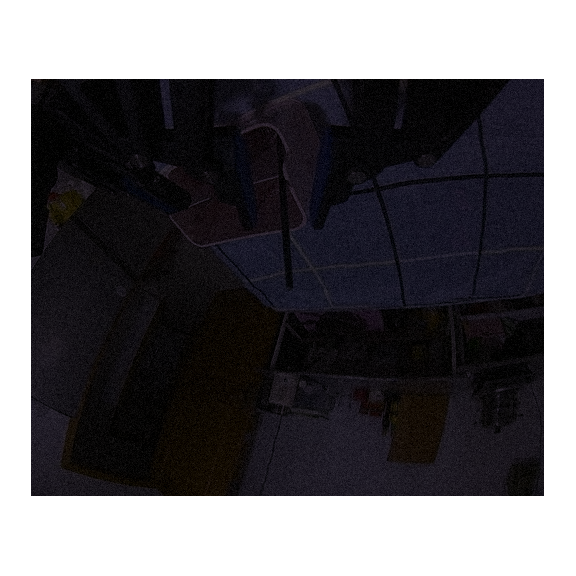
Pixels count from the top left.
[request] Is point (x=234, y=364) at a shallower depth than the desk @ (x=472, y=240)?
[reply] no
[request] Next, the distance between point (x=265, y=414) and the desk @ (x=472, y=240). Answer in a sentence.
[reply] They're about 1.77 meters apart.
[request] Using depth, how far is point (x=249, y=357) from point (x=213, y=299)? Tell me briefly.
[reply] Estimated: 0.87 meters.
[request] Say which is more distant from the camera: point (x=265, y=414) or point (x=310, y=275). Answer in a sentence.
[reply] That's point (x=265, y=414).
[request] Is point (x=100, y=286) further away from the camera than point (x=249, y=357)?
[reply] no
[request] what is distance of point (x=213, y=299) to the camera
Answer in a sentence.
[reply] I'd estimate 2.20 meters.
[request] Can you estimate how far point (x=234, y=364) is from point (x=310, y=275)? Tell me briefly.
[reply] Estimated: 1.31 meters.
